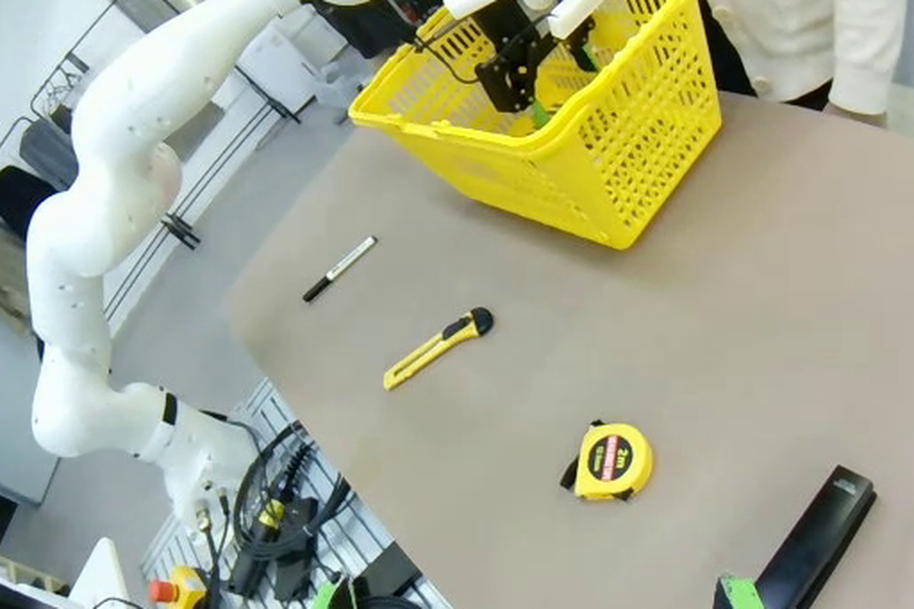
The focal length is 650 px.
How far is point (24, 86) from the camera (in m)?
2.833
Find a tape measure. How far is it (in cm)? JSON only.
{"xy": [609, 461], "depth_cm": 50.2}
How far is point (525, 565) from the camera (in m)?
0.524
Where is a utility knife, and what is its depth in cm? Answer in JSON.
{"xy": [438, 347], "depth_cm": 68.6}
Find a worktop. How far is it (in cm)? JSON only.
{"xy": [886, 306], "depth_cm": 45.6}
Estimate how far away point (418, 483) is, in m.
0.626
